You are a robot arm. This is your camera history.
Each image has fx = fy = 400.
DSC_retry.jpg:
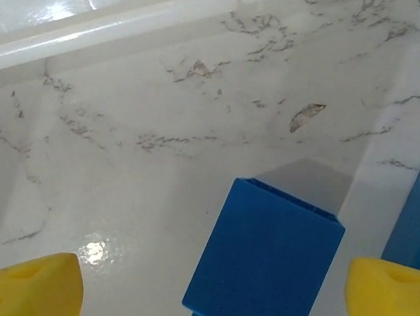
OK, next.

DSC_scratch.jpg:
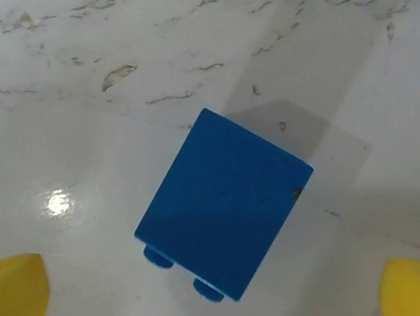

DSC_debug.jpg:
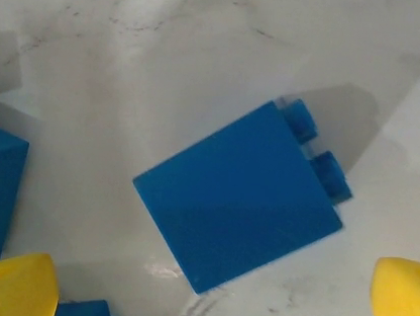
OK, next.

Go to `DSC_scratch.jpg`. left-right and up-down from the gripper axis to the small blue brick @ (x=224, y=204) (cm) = right by 0.3, up by 1.0
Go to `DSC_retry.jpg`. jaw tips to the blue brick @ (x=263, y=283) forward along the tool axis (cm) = 0.8
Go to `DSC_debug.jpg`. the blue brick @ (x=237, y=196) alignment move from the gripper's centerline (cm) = right by 0.5, up by 1.8
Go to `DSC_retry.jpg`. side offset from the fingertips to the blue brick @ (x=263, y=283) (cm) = right by 1.3
